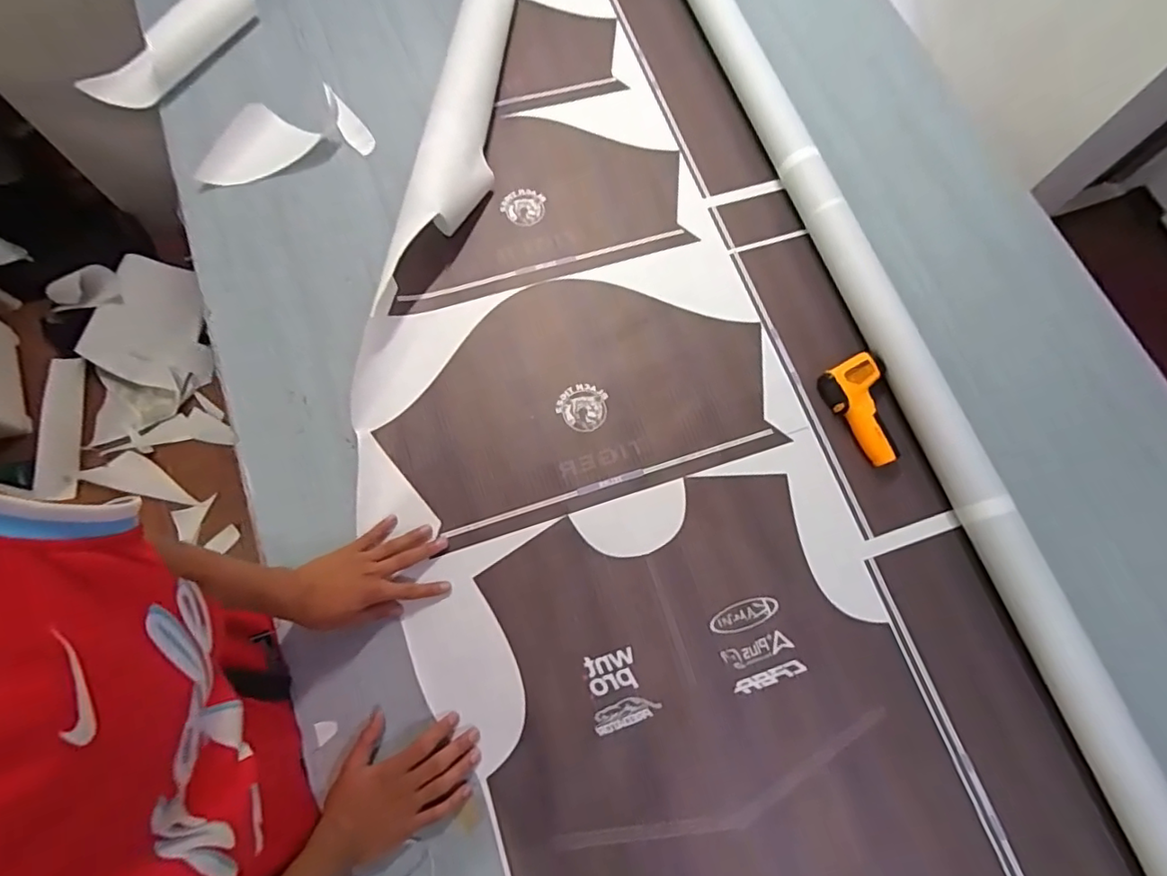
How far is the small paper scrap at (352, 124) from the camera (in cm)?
90.2
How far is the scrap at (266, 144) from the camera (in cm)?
86.5
